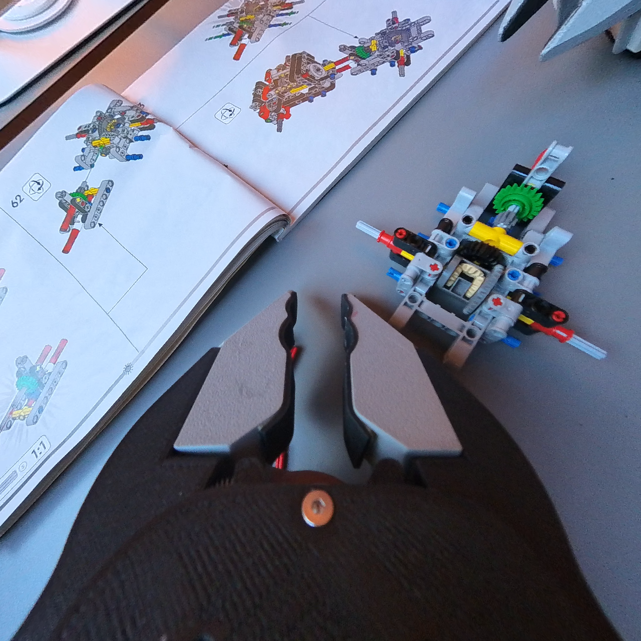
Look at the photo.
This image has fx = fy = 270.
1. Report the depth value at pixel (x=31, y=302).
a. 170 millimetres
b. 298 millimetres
a.
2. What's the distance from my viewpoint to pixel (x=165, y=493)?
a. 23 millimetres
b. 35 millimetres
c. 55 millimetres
c.
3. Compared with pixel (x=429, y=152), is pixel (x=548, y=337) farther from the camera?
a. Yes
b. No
b.
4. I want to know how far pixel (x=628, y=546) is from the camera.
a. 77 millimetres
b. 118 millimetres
b.
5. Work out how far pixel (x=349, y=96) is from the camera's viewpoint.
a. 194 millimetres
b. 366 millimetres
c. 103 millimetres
a.
